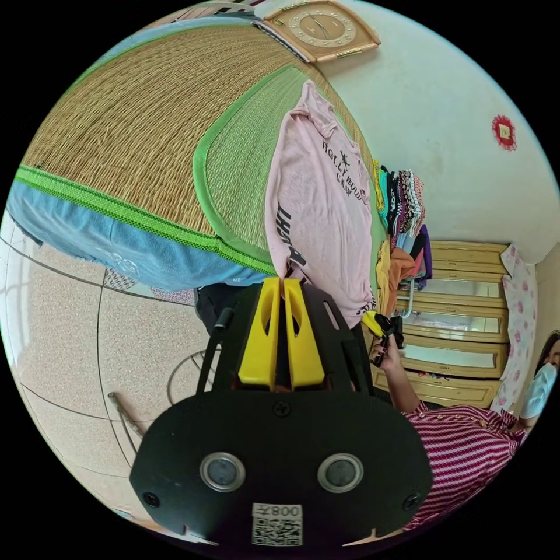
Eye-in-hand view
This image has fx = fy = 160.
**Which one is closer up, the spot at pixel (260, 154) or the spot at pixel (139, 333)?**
The spot at pixel (260, 154)

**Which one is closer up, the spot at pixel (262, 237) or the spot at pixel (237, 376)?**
The spot at pixel (237, 376)

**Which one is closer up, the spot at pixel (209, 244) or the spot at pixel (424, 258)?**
The spot at pixel (209, 244)

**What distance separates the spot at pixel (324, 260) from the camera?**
About 31.2 centimeters

